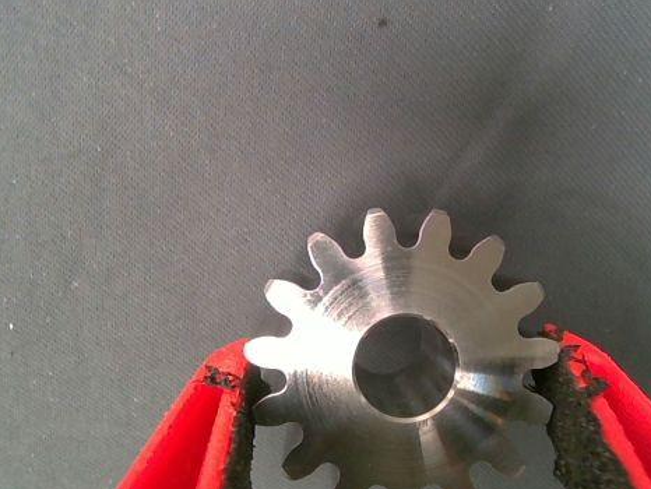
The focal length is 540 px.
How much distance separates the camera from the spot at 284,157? 12.0 centimeters
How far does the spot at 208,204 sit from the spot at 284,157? 2.0 centimeters
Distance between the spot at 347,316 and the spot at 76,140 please 7.6 centimeters
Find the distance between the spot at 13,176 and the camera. 12.0 centimeters
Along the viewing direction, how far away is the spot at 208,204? 12.2 centimeters
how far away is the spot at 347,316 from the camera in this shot 8.1 centimeters
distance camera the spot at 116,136 11.8 centimeters
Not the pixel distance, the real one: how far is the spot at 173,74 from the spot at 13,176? 4.2 centimeters
